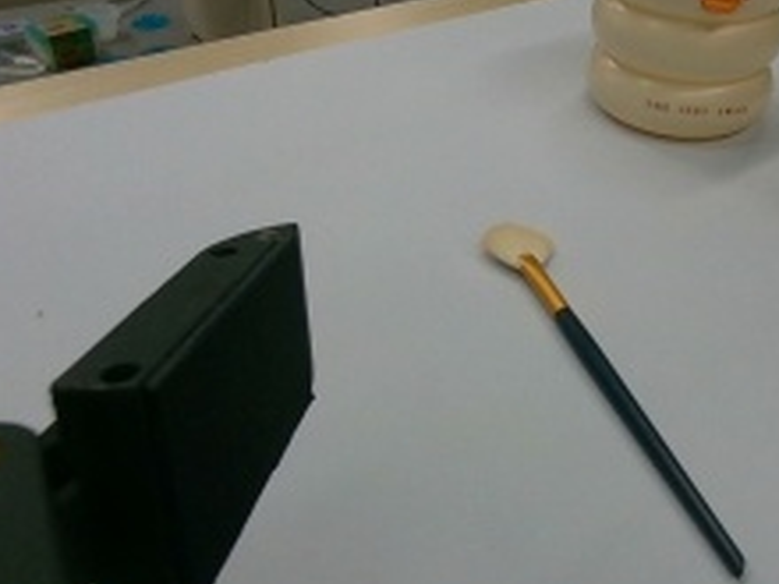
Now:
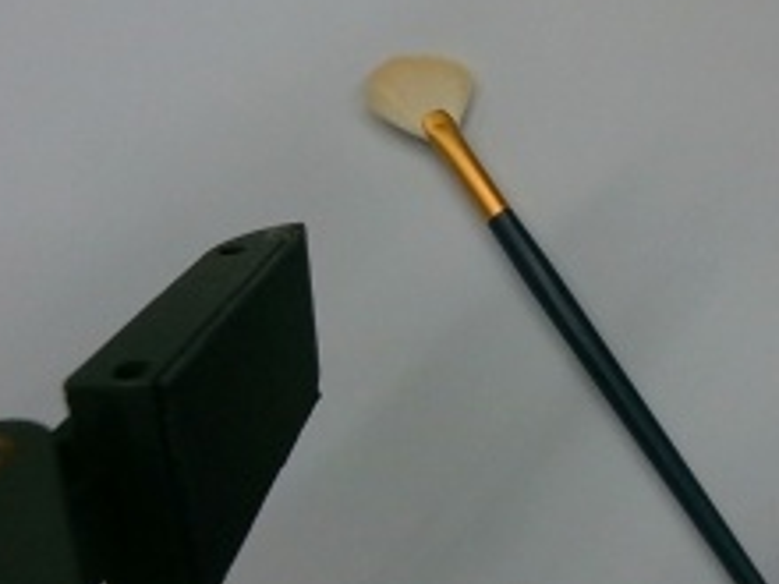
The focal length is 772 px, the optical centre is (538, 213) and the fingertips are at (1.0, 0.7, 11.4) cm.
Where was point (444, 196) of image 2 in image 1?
[524, 303]
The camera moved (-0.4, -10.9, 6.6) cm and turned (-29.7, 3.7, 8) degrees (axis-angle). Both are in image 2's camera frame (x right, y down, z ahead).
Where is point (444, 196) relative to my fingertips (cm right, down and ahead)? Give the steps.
Match in image 1: (524, 303)
Lens distortion: small
With the camera's turn undone = (524, 303) rotated by (29.7, -3.7, -8) degrees = (454, -110)
Shift in y = -110 - 196 = -306 px
Pixels from centre = -110 - 213 = -323 px
Depth = (focal length * move down - pixels from centre * move ahead) / shift = (772 * (-10.9) - (-323) * 6.6) / (-306) = (-8414.8 - (-2131.8)) / (-306) = -6283 / (-306) = 20.5 cm
Right of the camera = (x - centre x) * depth / focal length = (444 - 538) * 20.5 / 772 = -2.5 cm
Down from the camera = (y - centre y) * depth / focal length = (196 - 213) * 20.5 / 772 = -0.5 cm
Offset = (right, down, depth) - fingertips = (-2.5, -0.5, 20.5) - (1.0, 0.7, 11.4) = (-3.5, -1.2, 9.1) cm
Is that point where the fingertips would close? no
